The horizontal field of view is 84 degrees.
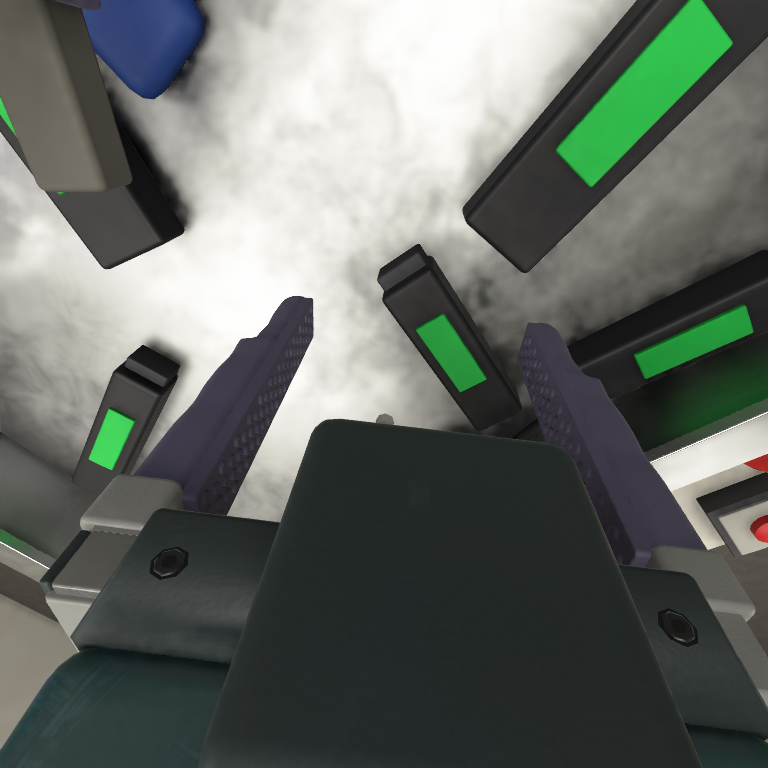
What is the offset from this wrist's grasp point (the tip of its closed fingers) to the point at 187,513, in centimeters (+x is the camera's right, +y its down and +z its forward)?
(-4.2, 4.1, -10.3)

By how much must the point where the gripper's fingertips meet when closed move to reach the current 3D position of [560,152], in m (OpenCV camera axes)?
(0.126, -0.161, 0.170)

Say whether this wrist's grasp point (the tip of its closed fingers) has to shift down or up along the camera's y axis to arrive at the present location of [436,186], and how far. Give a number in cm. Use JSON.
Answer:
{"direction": "up", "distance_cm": 16.7}

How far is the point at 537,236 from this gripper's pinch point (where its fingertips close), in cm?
26.8

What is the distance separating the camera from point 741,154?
37.5 centimetres

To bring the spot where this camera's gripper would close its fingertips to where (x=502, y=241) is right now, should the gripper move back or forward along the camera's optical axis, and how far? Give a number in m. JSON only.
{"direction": "forward", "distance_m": 0.216}

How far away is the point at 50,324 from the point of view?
52.9 cm

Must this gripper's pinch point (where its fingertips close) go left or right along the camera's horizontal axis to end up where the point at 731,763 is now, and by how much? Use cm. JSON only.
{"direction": "right", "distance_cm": 2.2}

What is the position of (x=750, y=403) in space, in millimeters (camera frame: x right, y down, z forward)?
(333, 18, 389)

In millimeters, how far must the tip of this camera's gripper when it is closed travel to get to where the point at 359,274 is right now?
313

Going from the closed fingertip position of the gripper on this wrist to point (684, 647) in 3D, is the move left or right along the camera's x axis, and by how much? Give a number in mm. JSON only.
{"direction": "right", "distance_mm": 25}

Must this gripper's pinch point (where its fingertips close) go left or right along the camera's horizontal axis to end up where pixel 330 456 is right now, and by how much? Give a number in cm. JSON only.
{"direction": "left", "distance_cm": 1.9}

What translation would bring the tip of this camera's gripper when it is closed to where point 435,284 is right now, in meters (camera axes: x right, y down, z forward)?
(0.036, -0.074, 0.243)

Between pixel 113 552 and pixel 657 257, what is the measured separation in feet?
1.649

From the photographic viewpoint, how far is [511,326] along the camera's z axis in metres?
0.480

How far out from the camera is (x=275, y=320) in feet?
0.473

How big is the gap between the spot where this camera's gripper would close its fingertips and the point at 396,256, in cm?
30.3

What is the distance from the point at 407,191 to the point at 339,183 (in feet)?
0.217

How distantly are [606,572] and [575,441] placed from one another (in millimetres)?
77

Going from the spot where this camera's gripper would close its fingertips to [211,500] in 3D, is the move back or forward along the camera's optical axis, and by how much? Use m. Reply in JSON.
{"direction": "back", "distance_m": 0.080}
